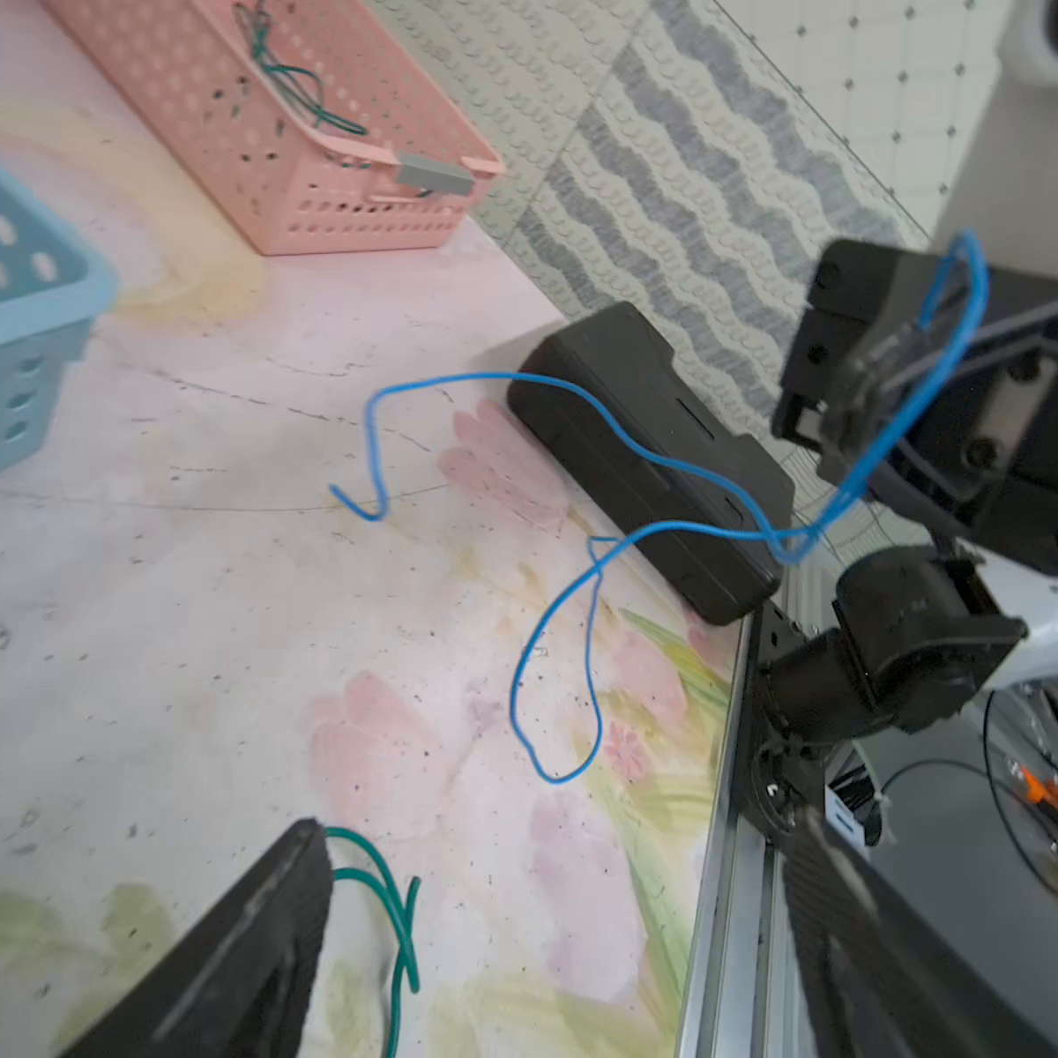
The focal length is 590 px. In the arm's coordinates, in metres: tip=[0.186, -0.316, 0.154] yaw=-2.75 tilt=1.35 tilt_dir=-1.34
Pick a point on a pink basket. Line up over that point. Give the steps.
Pink basket: at (313, 189)
Going straight down, the gripper lands at: (279, 1013)
Error right in the image ≈ -0.113 m, ignoring height (the point only appears right of the landing spot because of the viewpoint)
Error up in the image ≈ 0.333 m
Image right, in the arm's axes = (cos(yaw), sin(yaw)) = (cos(-2.75), sin(-2.75)) = (-0.924, -0.382)
Image up, in the arm's axes = (-sin(yaw), cos(yaw)) = (0.382, -0.924)
Move = error right × image right + error up × image up = -0.113 × (-0.924, -0.382) + 0.333 × (0.382, -0.924) = (0.232, -0.265) m
New position = tip + move = (0.186, -0.316) + (0.232, -0.265) = (0.418, -0.581) m
Distance to move = √(0.232² + (-0.265)²) = 0.352 m
Lined up to begin with (within 0.02 m)? 0.352 ≥ 0.02, so no
